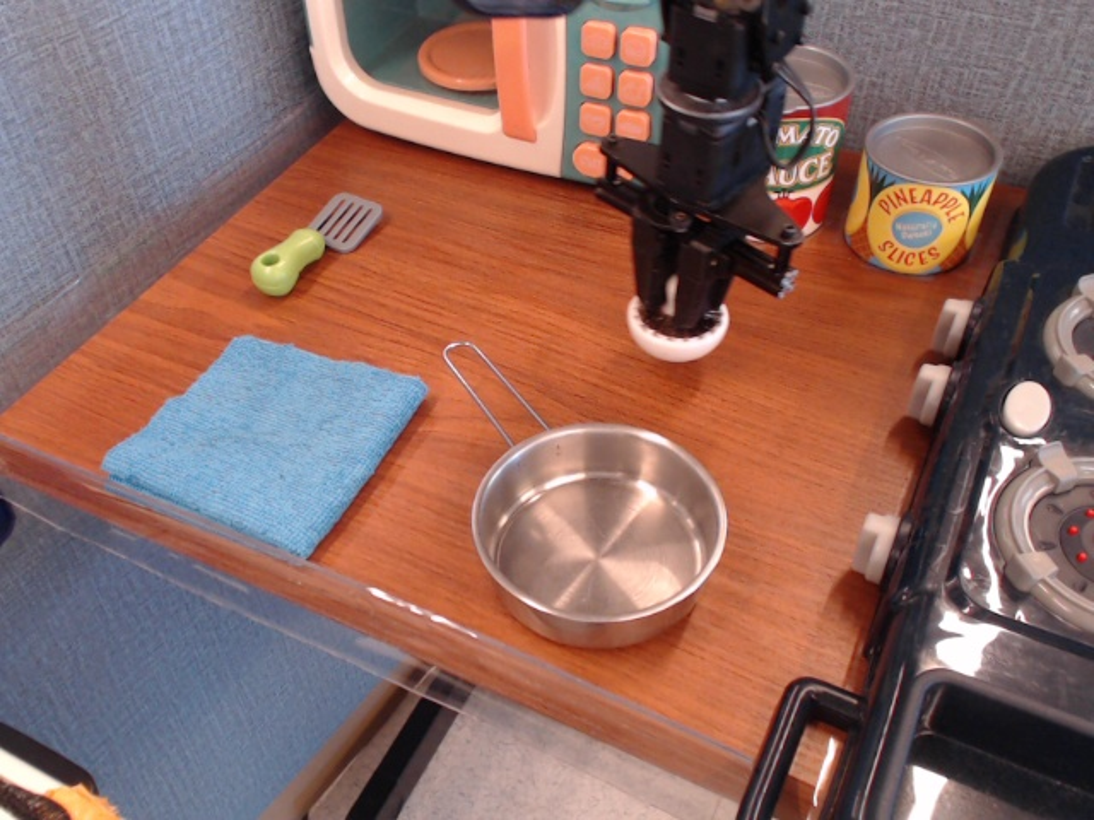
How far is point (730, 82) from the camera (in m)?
0.378
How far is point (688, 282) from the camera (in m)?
0.439
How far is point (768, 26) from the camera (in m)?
0.363
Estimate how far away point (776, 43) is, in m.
0.377
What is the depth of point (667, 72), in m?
0.390
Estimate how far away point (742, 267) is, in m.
0.425
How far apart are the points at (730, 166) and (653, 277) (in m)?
0.067
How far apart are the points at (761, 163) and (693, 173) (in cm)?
3.8
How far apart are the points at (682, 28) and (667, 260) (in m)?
0.112
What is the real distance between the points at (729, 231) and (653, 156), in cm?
4.9
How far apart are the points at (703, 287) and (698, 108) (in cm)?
8.0
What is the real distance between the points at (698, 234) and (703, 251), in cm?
1.4
